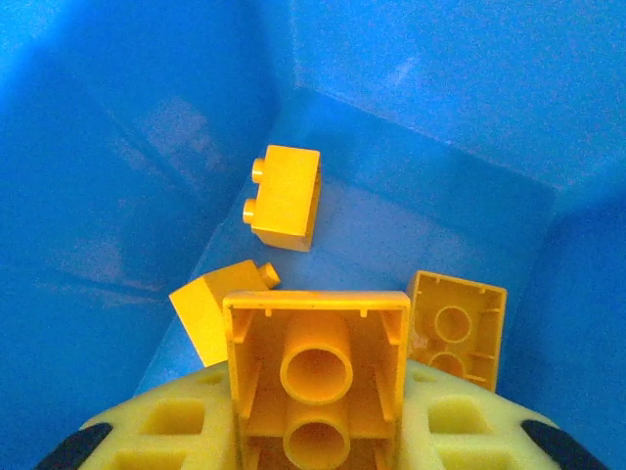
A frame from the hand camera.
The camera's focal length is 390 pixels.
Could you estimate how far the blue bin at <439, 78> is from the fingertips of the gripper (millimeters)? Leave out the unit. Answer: 110
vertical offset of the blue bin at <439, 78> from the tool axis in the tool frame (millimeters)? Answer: up: 63
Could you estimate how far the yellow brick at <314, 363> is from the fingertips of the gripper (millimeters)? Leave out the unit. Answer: 25
